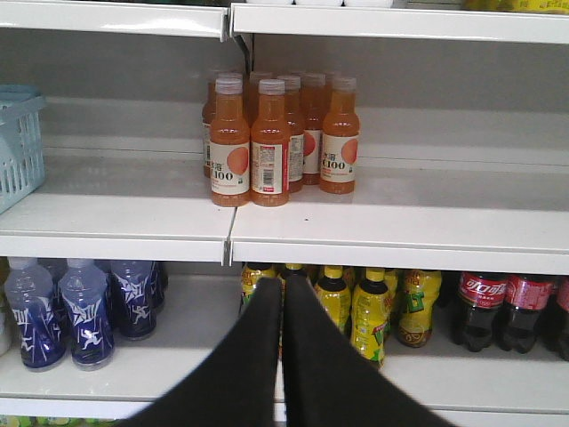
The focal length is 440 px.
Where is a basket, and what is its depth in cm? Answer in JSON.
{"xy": [22, 173], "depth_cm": 69.4}
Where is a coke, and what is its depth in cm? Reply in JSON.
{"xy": [481, 289], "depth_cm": 79.7}
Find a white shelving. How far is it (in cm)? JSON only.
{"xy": [250, 18], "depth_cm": 49.5}
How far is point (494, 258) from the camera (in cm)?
61.7
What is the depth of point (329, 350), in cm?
8.1
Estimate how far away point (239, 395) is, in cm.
6.6
